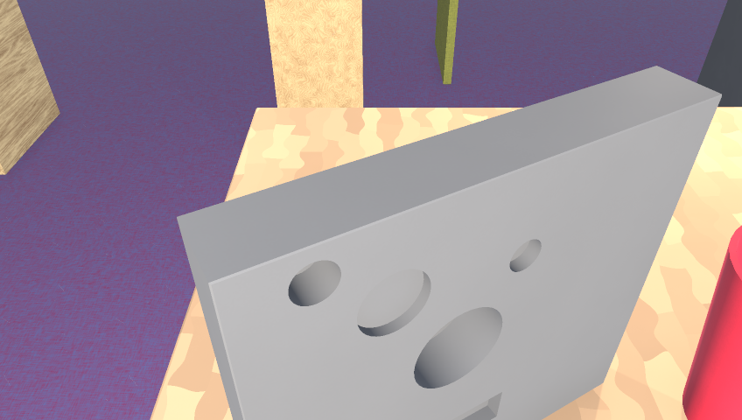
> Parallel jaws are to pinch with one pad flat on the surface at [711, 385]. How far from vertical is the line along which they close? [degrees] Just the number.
83
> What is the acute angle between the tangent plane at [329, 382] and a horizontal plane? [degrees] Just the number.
90
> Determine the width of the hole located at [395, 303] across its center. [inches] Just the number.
1
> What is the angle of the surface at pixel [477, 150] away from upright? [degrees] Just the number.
90
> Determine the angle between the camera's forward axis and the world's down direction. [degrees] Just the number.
52
